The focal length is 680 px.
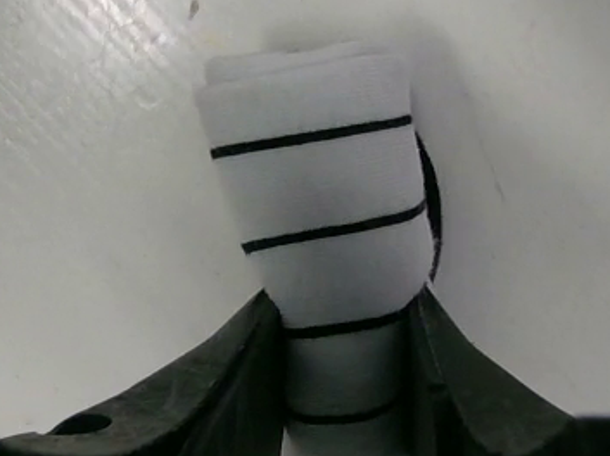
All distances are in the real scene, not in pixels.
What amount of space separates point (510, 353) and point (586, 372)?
23mm

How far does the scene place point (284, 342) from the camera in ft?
0.42

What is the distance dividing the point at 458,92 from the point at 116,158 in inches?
3.17

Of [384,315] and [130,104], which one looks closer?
[384,315]

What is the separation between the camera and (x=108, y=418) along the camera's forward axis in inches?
3.11

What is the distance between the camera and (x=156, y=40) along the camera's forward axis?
151mm

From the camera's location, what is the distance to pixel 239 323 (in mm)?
117

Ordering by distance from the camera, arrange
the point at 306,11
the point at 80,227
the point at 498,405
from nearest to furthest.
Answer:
the point at 498,405
the point at 306,11
the point at 80,227

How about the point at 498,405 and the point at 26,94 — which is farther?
the point at 26,94

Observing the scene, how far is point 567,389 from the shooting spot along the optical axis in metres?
0.18

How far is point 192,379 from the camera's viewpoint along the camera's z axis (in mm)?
93

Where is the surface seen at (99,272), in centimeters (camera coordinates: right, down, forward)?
(-5.0, 1.1, 17.4)

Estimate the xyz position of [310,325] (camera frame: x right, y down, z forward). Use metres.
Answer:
(0.001, 0.017, 0.121)

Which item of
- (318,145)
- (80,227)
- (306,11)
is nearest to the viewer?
(318,145)

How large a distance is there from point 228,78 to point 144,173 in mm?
54

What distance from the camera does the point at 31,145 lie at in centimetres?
16.2

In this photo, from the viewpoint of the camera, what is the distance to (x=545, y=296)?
172 millimetres

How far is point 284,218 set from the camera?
11.5cm

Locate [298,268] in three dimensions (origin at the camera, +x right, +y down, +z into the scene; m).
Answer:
(-0.001, 0.007, 0.118)

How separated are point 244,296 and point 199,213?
0.080 feet

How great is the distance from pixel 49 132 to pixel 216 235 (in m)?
0.04

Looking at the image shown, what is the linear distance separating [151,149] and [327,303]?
6.5 cm

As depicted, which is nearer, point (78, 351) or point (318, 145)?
point (318, 145)
